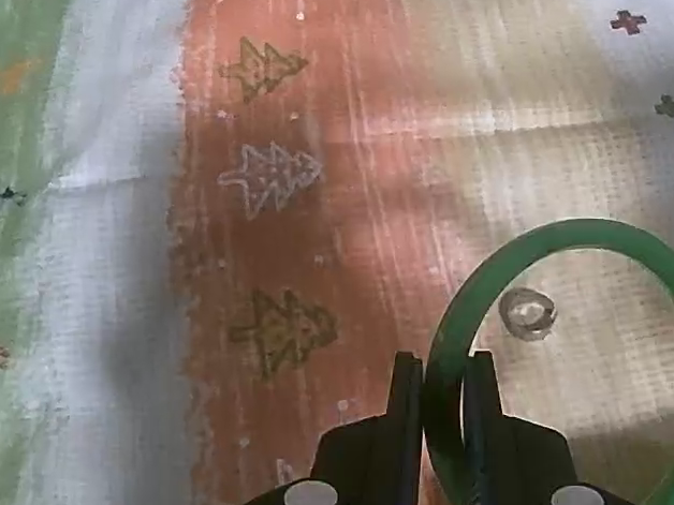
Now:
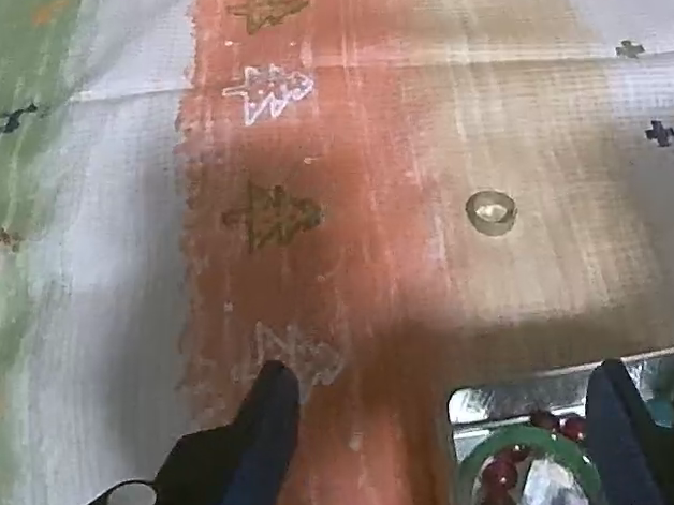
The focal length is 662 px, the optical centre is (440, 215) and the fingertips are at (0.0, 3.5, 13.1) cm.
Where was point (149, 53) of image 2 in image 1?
[132, 128]
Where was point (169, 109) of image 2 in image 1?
[158, 202]
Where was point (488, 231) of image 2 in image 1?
[525, 337]
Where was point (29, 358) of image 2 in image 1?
[31, 493]
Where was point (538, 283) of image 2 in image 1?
[582, 395]
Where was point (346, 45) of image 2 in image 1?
[355, 115]
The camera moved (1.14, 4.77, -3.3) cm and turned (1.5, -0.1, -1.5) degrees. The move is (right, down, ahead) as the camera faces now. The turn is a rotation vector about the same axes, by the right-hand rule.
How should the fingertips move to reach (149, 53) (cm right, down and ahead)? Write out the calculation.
Same point in image 1: (132, 128)
Lens distortion: too large to triangulate
Depth by eye ≈ 31.3 cm
Right of the camera ≈ -15.1 cm
Down from the camera ≈ -8.5 cm
From the fingertips = (right, down, depth) - fingertips = (-15.1, -8.5, 31.3) - (0.0, 3.5, 13.1) = (-15.1, -12.0, 18.2) cm
Between the fingers? no
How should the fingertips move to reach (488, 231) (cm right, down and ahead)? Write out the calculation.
Same point in image 1: (525, 337)
Lens distortion: small
Without the rotation = (525, 337) rotated by (-1.5, 0.1, 1.5) degrees = (523, 357)
Parallax in y = 357 - 231 = 126 px
Pixels from centre = 357 - 215 = 142 px
Depth = (focal length · move down - pixels from centre · move ahead) / parallax = (662 · 4.77 - 142 · (-3.3)) / 126 = (3157.74 - (-468.6)) / 126 = 3626.34 / 126 = 28.8 cm
Right of the camera = (x - centre x) · depth / focal length = (488 - 440) · 28.8 / 662 = 2.1 cm
Down from the camera = (y - centre y) · depth / focal length = (231 - 215) · 28.8 / 662 = 0.7 cm
From the fingertips = (right, down, depth) - fingertips = (2.1, 0.7, 28.8) - (0.0, 3.5, 13.1) = (2.1, -2.8, 15.7) cm
Between the fingers? no
